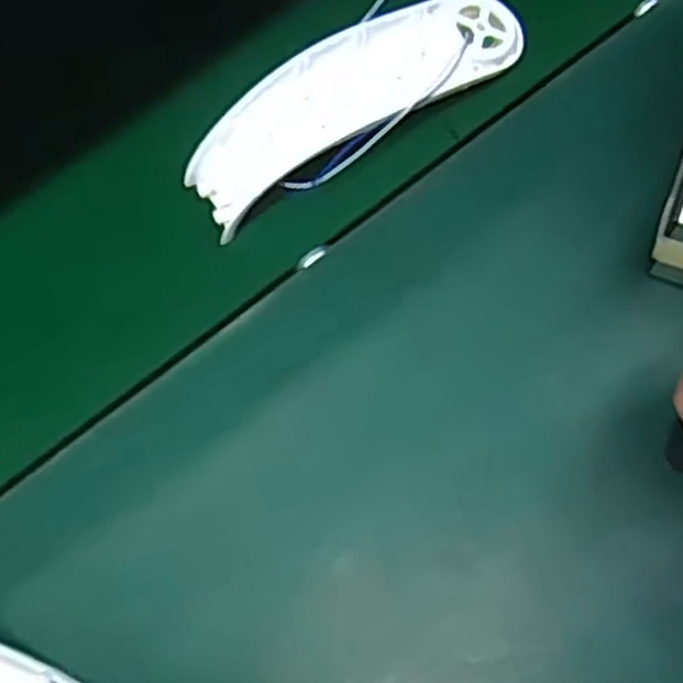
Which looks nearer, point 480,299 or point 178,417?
point 480,299

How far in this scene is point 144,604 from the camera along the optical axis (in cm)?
45.3

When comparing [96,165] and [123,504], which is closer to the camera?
[123,504]

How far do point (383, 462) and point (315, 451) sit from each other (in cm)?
3.7

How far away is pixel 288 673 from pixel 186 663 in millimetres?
51

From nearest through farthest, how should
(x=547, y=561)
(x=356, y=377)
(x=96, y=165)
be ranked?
(x=547, y=561) < (x=356, y=377) < (x=96, y=165)

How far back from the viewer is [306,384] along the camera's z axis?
1.511ft

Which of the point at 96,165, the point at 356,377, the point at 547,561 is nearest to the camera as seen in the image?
the point at 547,561

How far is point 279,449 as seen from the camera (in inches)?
18.11

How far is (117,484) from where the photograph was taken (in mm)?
467

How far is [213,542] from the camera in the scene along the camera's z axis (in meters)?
0.458

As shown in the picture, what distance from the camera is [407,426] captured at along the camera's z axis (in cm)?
44.0

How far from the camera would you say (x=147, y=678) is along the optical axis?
44.2 centimetres

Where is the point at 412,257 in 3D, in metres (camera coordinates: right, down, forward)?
(0.038, -0.043, 0.437)

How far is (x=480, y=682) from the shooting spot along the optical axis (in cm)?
40.5

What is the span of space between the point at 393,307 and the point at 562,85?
15.0cm

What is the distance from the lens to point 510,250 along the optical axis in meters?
0.421

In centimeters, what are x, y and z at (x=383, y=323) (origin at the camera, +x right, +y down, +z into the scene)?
(2.3, -0.9, 44.6)

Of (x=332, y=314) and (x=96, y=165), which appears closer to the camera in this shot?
(x=332, y=314)

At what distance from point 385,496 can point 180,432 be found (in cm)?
11.3

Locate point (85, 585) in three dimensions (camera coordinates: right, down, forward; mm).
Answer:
(-123, 121, 455)

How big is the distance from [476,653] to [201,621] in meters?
0.140

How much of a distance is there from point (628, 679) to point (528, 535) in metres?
0.080
